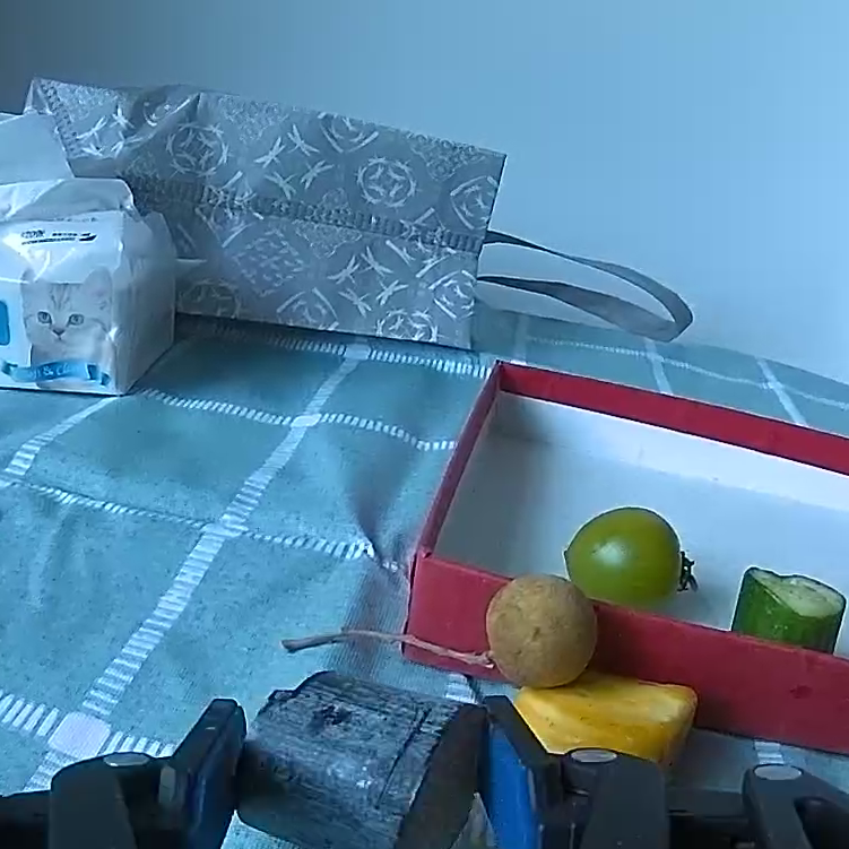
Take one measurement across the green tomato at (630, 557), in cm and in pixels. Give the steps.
True span ≈ 3.6 cm
Opposite edges: (565, 557), (682, 557)
Apparent span = 682 - 565 = 117 px
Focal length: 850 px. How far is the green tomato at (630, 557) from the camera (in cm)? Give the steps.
Depth = focal length * true span / apparent span = 850 * 3.6 / 117 = 26.2 cm
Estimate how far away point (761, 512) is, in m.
0.337
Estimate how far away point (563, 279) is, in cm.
55.5
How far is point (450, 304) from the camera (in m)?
0.459
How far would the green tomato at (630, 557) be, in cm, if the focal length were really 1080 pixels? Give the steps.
Depth = focal length * true span / apparent span = 1080 * 3.6 / 117 = 33.2 cm
